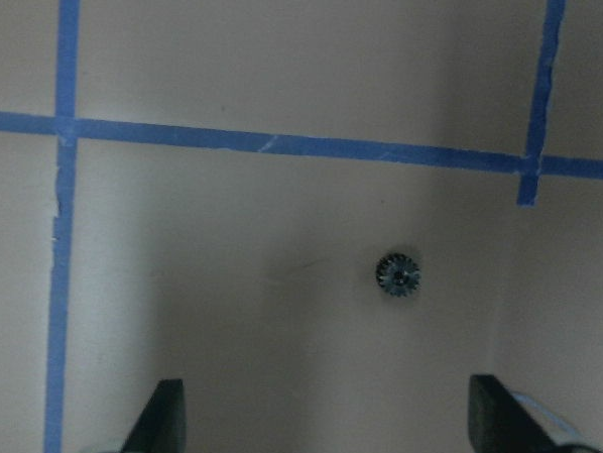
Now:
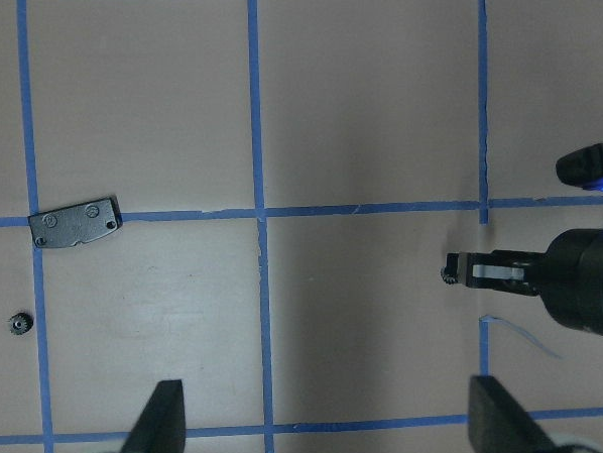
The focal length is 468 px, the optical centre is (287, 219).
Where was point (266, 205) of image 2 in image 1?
[80, 113]
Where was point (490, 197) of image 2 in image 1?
[546, 151]
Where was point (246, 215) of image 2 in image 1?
[35, 128]
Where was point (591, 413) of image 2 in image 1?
out of view
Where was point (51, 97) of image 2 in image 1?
out of view
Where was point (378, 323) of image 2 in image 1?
[287, 376]
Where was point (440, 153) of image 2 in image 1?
[456, 47]
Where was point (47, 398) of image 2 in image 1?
out of view
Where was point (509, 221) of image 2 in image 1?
[577, 206]
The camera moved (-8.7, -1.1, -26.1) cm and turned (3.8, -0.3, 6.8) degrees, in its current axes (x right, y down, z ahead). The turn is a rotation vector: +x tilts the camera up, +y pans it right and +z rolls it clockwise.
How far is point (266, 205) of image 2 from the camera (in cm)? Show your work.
In image 1: (80, 113)
Lens distortion: small
With the camera's turn undone = (80, 113) rotated by (-3.8, 0.3, -6.8) degrees = (76, 170)
Shift in x = 76 - 266 = -190 px
Pixels from centre = 76 - 287 = -211 px
Depth = (focal length * move right - pixels from centre * move ahead) / shift = (468 * (-8.7) - (-211) * (-26.1)) / (-190) = (-4071.6 - 5507.1) / (-190) = -9578.7 / (-190) = 50.4 cm
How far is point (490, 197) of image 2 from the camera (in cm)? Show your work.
In image 1: (546, 151)
Lens distortion: small
With the camera's turn undone = (546, 151) rotated by (-3.8, 0.3, -6.8) degrees = (539, 152)
Shift in x = 539 - 490 = 49 px
Pixels from centre = 539 - 287 = 252 px
Depth = (focal length * move right - pixels from centre * move ahead) / shift = (468 * (-8.7) - 252 * (-26.1)) / 49 = (-4071.6 - (-6577.2)) / 49 = 2505.6 / 49 = 51.1 cm
